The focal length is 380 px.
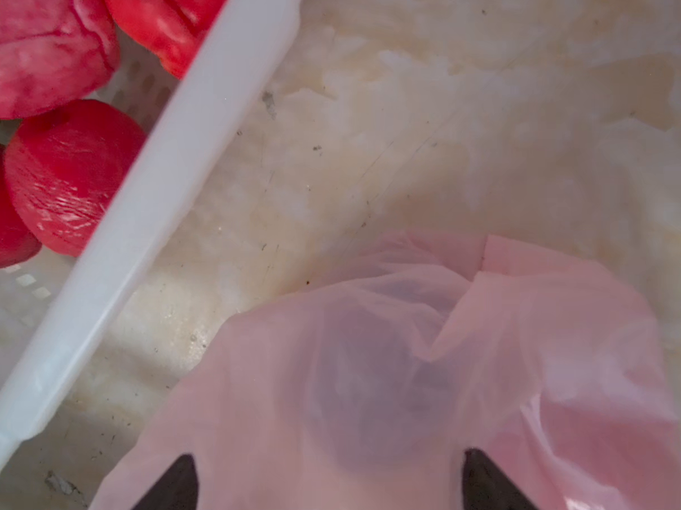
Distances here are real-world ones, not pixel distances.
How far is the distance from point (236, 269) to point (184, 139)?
0.115 m

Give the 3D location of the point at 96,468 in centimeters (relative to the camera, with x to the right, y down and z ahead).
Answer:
(-15.5, 12.6, 22.7)

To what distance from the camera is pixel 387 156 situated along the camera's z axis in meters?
0.190

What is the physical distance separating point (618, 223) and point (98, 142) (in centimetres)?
22.9

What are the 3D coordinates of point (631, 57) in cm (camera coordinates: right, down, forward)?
(12.8, -8.1, 17.8)

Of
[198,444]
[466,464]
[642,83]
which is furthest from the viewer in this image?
[642,83]

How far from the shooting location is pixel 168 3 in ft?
0.381

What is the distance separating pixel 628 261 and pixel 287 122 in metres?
0.177

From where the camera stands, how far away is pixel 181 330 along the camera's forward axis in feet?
0.690

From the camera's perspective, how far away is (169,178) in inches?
3.84

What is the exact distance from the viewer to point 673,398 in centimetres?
19.8

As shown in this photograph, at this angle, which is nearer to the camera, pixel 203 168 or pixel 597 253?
pixel 203 168

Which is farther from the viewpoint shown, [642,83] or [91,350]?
[642,83]

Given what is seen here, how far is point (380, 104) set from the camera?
0.187 metres

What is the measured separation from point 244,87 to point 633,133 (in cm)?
18.0

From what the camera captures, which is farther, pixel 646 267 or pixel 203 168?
pixel 646 267

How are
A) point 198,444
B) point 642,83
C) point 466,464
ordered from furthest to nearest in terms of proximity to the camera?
point 642,83 > point 198,444 > point 466,464

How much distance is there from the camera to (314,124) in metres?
0.190

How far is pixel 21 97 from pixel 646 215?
25.9 centimetres

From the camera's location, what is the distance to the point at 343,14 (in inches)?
7.16

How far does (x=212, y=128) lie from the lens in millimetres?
95

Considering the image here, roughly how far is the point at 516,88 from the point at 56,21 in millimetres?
182

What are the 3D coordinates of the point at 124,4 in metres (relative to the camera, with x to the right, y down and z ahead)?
(-0.068, -0.073, 0.118)
